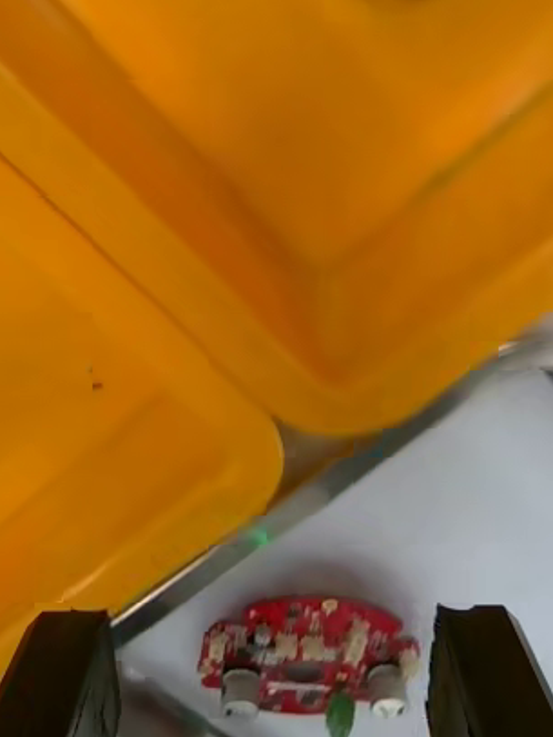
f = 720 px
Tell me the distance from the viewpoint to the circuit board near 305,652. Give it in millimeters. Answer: 307 mm
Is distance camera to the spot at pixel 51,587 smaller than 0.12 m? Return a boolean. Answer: false
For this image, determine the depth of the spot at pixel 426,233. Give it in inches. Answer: 8.3 in
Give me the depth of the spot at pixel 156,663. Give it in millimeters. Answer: 325 mm
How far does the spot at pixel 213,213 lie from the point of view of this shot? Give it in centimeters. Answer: 19.4 cm
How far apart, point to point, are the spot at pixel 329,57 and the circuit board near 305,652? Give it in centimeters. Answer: 23.3 cm
